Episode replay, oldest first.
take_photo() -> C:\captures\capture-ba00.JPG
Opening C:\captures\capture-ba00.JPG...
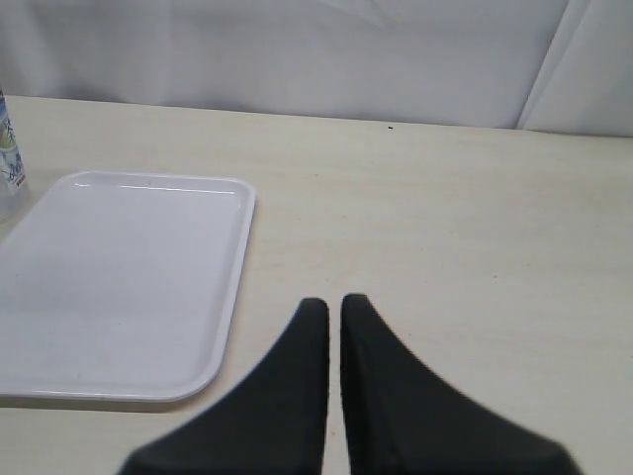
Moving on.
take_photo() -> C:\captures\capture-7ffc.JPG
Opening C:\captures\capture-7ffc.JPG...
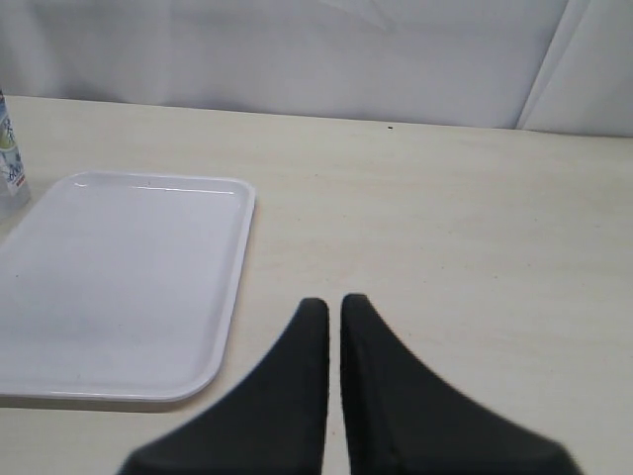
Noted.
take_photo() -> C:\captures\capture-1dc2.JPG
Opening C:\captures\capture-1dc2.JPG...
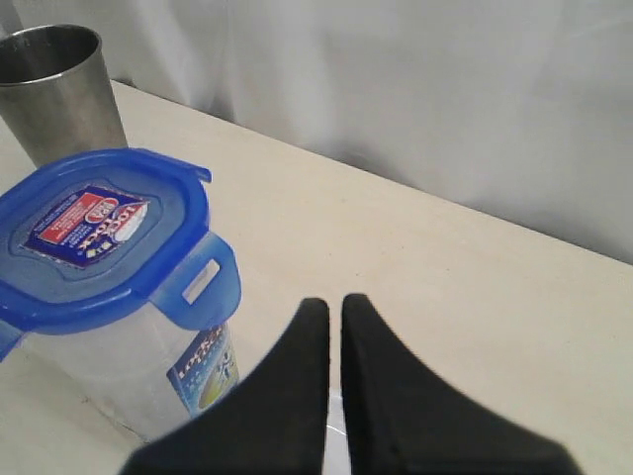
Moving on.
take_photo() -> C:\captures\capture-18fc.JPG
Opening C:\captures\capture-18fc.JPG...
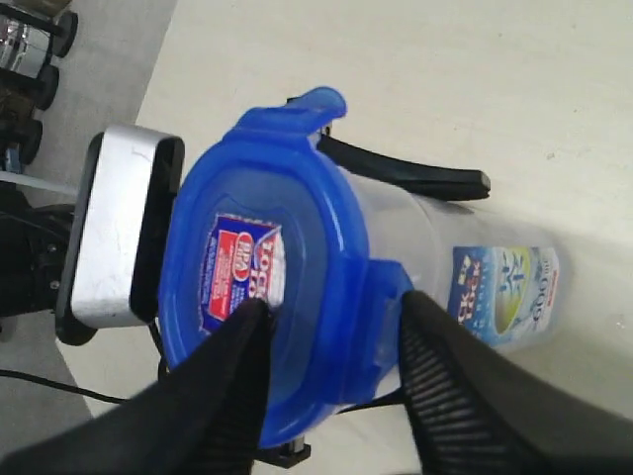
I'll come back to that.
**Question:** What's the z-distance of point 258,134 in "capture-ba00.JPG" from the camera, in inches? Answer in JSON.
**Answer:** {"answer_in": 25.1}

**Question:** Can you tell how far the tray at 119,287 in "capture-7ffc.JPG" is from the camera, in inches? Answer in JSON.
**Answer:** {"answer_in": 15.3}

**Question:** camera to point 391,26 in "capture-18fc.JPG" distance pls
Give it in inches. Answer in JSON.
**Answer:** {"answer_in": 13.2}

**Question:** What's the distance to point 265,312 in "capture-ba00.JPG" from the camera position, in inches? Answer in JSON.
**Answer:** {"answer_in": 14.8}

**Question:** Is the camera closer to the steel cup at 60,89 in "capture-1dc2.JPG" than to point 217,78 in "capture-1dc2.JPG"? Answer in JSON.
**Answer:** {"answer": true}

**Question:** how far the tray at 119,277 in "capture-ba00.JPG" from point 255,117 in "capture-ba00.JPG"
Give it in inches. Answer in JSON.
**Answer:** {"answer_in": 13.8}

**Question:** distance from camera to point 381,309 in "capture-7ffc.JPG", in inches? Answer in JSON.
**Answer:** {"answer_in": 15.1}

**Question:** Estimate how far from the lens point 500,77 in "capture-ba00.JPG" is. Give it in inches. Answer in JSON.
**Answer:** {"answer_in": 24.8}

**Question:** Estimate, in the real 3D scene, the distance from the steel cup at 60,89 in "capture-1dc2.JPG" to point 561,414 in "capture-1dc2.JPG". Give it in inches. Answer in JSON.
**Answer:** {"answer_in": 15.7}

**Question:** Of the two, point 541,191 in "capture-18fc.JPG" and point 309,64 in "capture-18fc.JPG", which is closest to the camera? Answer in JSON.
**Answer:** {"answer": "point 541,191 in \"capture-18fc.JPG\""}

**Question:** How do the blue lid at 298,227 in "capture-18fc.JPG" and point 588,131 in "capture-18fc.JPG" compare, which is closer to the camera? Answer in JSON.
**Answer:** {"answer": "blue lid at 298,227 in \"capture-18fc.JPG\""}

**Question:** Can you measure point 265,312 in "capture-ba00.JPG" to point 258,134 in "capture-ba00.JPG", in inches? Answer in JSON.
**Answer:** {"answer_in": 12.7}

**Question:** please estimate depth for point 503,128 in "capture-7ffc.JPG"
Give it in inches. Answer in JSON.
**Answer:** {"answer_in": 26.9}

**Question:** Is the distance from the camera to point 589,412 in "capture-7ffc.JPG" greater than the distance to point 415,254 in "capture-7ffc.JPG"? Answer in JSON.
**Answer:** {"answer": false}

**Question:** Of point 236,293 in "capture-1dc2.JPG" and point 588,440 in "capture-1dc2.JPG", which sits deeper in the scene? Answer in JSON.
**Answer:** {"answer": "point 588,440 in \"capture-1dc2.JPG\""}

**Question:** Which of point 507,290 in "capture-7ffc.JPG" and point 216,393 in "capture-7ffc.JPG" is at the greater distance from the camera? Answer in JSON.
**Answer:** {"answer": "point 507,290 in \"capture-7ffc.JPG\""}

